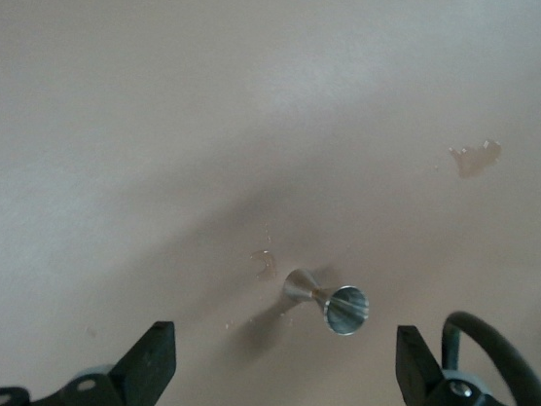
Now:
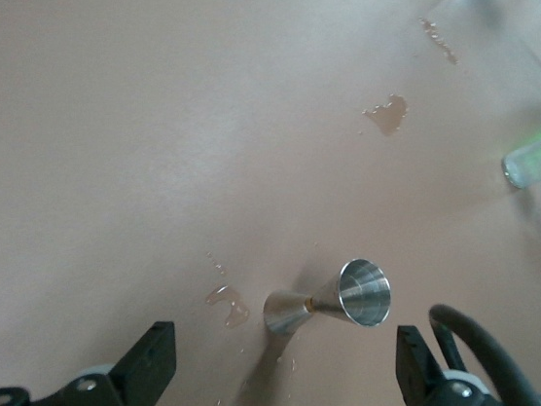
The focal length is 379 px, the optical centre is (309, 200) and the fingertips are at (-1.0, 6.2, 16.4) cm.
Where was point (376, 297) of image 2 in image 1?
[354, 317]
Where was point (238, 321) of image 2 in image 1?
[266, 278]
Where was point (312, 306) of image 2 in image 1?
[315, 296]
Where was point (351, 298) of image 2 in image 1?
[339, 307]
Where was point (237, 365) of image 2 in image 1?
[253, 306]
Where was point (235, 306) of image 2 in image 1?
[268, 267]
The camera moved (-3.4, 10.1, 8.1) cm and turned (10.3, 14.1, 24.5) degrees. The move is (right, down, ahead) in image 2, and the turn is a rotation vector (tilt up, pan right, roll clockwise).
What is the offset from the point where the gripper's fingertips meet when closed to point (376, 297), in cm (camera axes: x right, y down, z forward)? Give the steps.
Match in image 1: (354, 317)
Lens distortion: small
With the camera's turn undone = (354, 317) rotated by (-10.3, -14.1, -24.5) degrees = (325, 381)
Shift in y = 381 - 297 = 84 px
Pixels from centre = 381 - 200 = 181 px
Depth = (focal length · move down - pixels from centre · move ahead) / shift = (379 · 10.1 - 181 · 8.1) / 84 = (3827.9 - 1466.1) / 84 = 2361.8 / 84 = 28.1 cm
Right of the camera = (x - centre x) · depth / focal length = (376 - 309) · 28.1 / 379 = 5.0 cm
Down from the camera = (y - centre y) · depth / focal length = (297 - 200) · 28.1 / 379 = 7.2 cm
From the fingertips = (right, down, depth) - fingertips = (5.0, 7.2, 28.1) - (-1.0, 6.2, 16.4) = (6.0, 1.0, 11.7) cm
Would closing now pinch that exact spot? no
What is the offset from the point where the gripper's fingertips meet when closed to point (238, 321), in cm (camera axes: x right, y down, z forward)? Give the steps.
Match in image 1: (266, 278)
Lens distortion: small
With the camera's turn undone = (266, 278) rotated by (-10.3, -14.1, -24.5) degrees = (221, 390)
Shift in y = 390 - 321 = 69 px
Pixels from centre = 390 - 200 = 190 px
Depth = (focal length · move down - pixels from centre · move ahead) / shift = (379 · 10.1 - 190 · 8.1) / 69 = (3827.9 - 1539) / 69 = 2288.9 / 69 = 33.2 cm
Right of the camera = (x - centre x) · depth / focal length = (238 - 309) · 33.2 / 379 = -6.2 cm
Down from the camera = (y - centre y) · depth / focal length = (321 - 200) · 33.2 / 379 = 10.6 cm
From the fingertips = (right, down, depth) - fingertips = (-6.2, 10.6, 33.2) - (-1.0, 6.2, 16.4) = (-5.2, 4.4, 16.8) cm
Would closing now pinch that exact spot? no
